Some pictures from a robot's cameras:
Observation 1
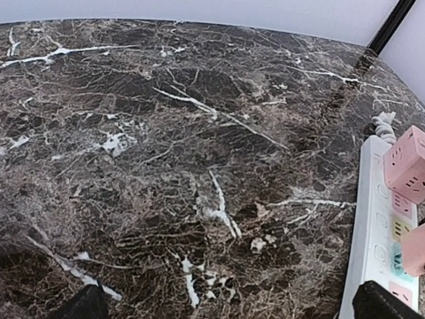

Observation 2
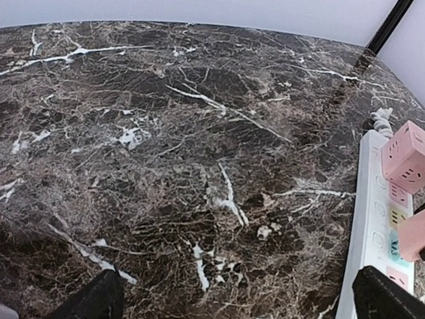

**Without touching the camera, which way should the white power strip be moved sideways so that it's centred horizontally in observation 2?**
left

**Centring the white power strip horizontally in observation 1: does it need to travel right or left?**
left

